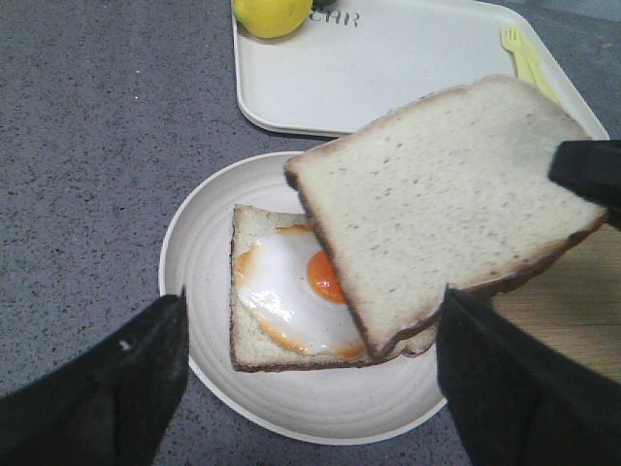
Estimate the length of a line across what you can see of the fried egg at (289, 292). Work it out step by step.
Actual size ≈ 7.8 cm
Edge pixels: (266, 234), (314, 353)
Size in the image = √((314 − 266)² + (353 − 234)²) = 128 px
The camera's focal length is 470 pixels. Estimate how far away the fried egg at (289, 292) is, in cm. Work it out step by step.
Distance = focal length × actual size ÷ size in the image = 470 × 7.8 ÷ 128 = 28.6 cm
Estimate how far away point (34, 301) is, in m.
0.266
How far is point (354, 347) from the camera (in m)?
0.273
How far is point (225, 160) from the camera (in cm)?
36.5
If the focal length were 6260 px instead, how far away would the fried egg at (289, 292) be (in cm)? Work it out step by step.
Distance = focal length × actual size ÷ size in the image = 6260 × 7.8 ÷ 128 = 381.5 cm
